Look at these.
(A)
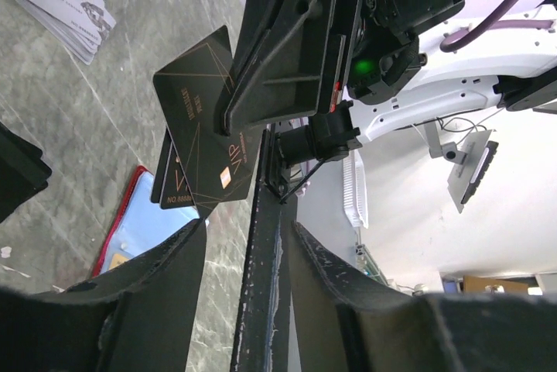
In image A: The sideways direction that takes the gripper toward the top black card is left.
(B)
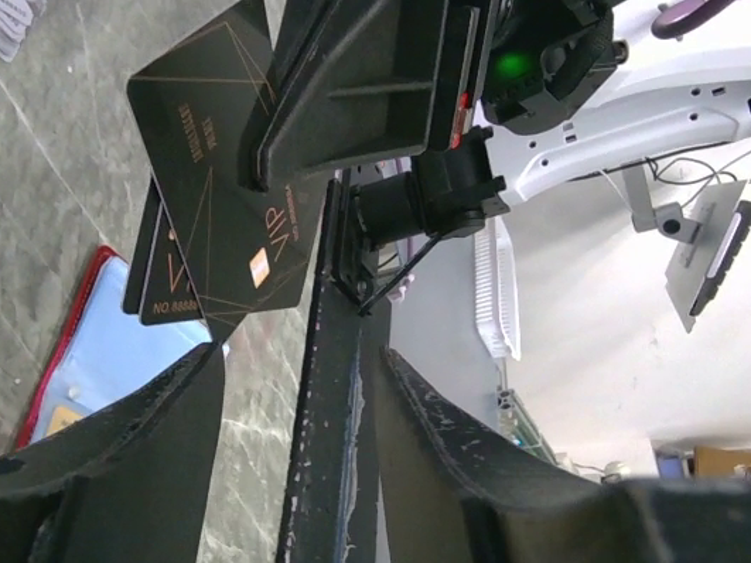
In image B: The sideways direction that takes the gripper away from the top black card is right.
